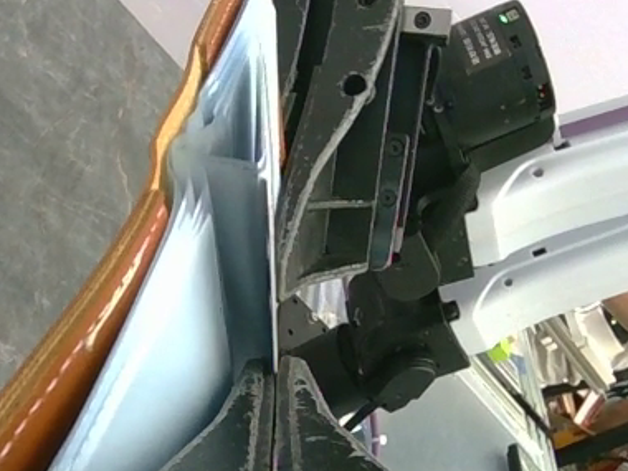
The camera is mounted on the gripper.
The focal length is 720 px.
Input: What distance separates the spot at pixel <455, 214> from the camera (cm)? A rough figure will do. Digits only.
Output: 37
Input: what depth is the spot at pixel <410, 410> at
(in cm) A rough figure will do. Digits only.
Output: 71
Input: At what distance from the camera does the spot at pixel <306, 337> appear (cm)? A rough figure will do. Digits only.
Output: 59
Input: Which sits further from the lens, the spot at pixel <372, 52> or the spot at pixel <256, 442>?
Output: spot at pixel <372, 52>
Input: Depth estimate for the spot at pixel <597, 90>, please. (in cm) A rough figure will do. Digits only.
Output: 72
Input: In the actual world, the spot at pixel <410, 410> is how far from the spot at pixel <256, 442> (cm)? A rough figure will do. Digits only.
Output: 64
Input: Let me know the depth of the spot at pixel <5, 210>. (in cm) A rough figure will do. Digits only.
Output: 40
